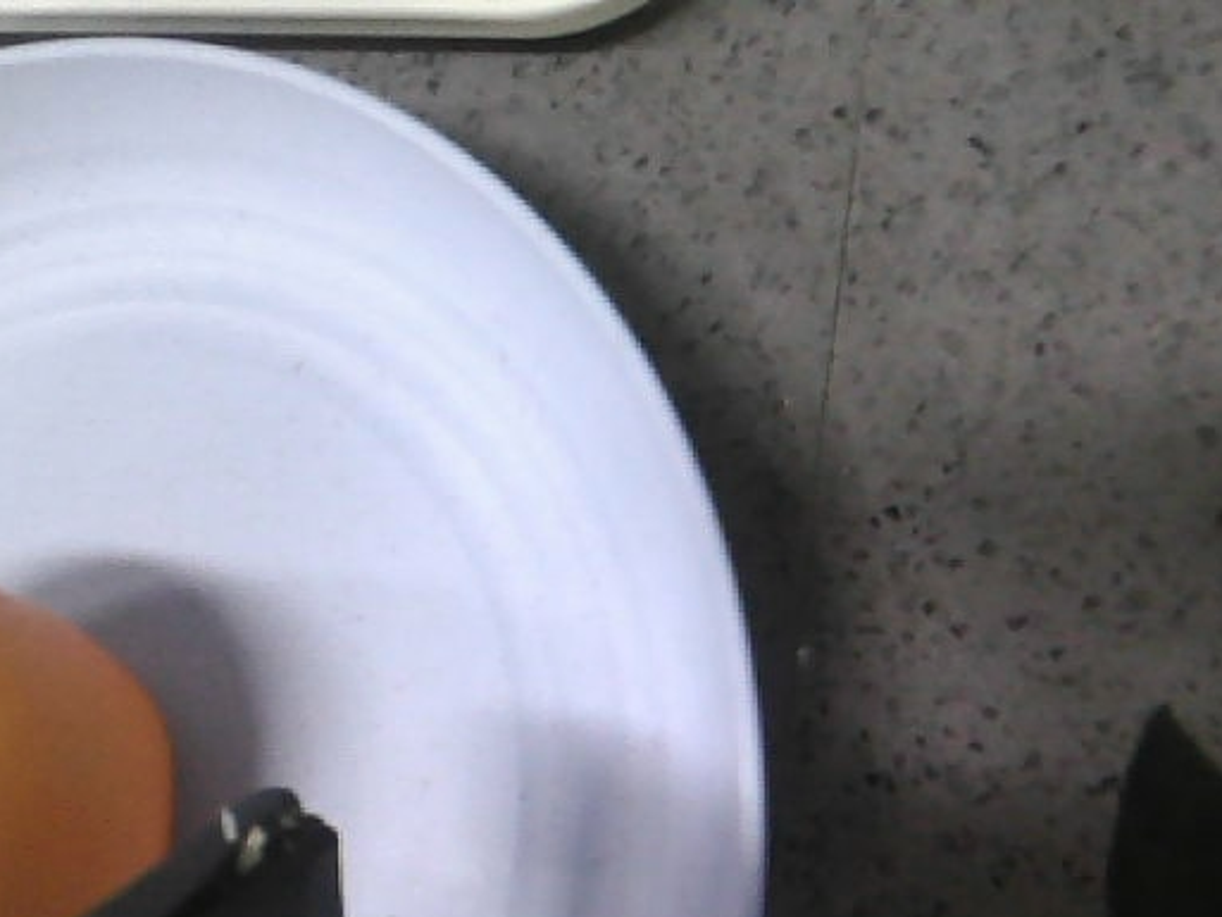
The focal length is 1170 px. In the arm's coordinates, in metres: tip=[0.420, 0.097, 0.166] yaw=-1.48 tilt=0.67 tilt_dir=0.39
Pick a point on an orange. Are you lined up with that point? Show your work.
Orange: pixel (51, 737)
Where the gripper would land, going straight down: (754, 866)
Error right in the picture ≈ -0.082 m
Error up in the picture ≈ 0.017 m
Picture right, in the arm's axes = (cos(yaw), sin(yaw)) = (cos(-1.48), sin(-1.48)) = (0.091, -0.996)
Picture up, in the arm's axes = (-sin(yaw), cos(yaw)) = (0.996, 0.091)
Move = error right · picture right + error up · picture up = -0.082 · (0.091, -0.996) + 0.017 · (0.996, 0.091) = (0.009, 0.083) m
Goal = tip + move = (0.420, 0.097) + (0.009, 0.083) = (0.429, 0.180) m
Distance to move = √(0.009² + 0.083²) = 0.083 m
Lined up (within 0.02 m)? 0.083 ≥ 0.02, so no
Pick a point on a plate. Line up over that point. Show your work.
Plate: pixel (296, 415)
Where the gripper would land, going straight down: (754, 866)
Error right in the picture ≈ -0.075 m
Error up in the picture ≈ 0.070 m
Picture right, in the arm's axes = (cos(yaw), sin(yaw)) = (cos(-1.48), sin(-1.48)) = (0.091, -0.996)
Picture up, in the arm's axes = (-sin(yaw), cos(yaw)) = (0.996, 0.091)
Move = error right · picture right + error up · picture up = -0.075 · (0.091, -0.996) + 0.070 · (0.996, 0.091) = (0.063, 0.081) m
Goal = tip + move = (0.420, 0.097) + (0.063, 0.081) = (0.483, 0.178) m
Distance to move = √(0.063² + 0.081²) = 0.103 m
Lined up before moving (within 0.02 m)? 0.103 ≥ 0.02, so no
